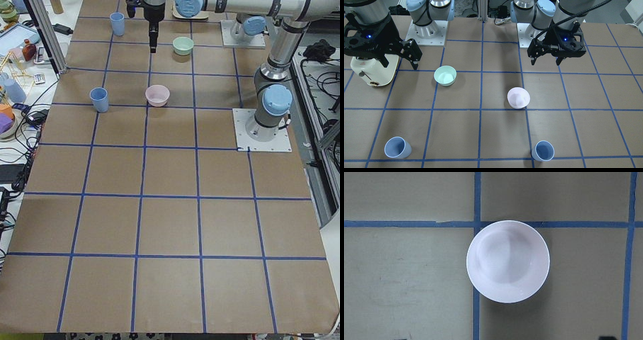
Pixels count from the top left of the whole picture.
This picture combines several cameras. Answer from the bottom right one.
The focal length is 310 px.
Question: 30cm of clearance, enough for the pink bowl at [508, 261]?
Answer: Yes.

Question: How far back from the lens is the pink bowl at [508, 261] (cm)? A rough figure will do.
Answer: 48cm.

